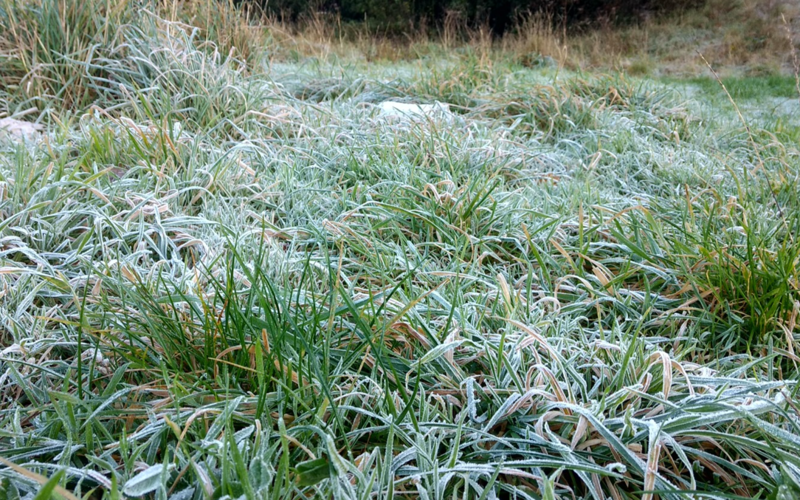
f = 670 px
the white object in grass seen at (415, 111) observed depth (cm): 268
